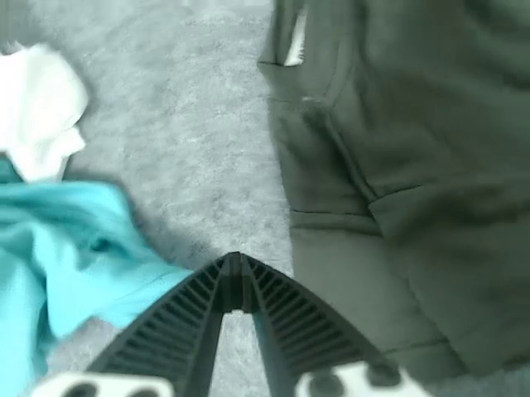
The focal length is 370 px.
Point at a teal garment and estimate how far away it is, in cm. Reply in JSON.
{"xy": [76, 260], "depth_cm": 17.0}
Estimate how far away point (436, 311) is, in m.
0.186
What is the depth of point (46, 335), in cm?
17.5
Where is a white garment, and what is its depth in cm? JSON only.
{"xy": [43, 94], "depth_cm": 19.1}
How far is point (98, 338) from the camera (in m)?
0.212
